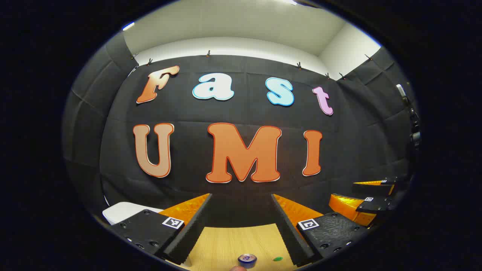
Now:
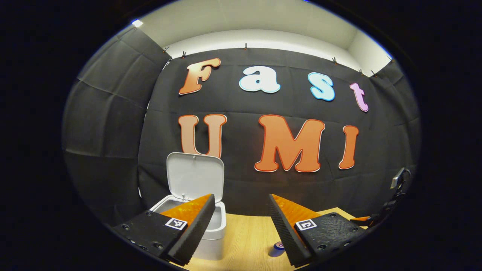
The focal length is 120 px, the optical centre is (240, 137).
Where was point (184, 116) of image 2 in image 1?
[137, 126]
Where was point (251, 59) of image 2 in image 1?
[209, 66]
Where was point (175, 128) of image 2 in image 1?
[131, 137]
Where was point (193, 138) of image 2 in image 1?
[145, 148]
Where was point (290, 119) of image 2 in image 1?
[241, 127]
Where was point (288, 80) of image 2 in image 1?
[243, 86]
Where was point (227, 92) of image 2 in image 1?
[179, 101]
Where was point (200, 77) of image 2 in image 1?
[157, 86]
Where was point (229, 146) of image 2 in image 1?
[180, 157]
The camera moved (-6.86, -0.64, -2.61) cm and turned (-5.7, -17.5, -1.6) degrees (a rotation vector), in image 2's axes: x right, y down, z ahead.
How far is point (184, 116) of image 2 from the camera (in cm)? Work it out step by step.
In image 1: (137, 126)
Lens distortion: too large to triangulate
Estimated depth: about 70.3 cm
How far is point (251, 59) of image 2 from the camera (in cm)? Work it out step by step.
In image 1: (209, 66)
Lens distortion: too large to triangulate
Estimated depth: about 69.9 cm
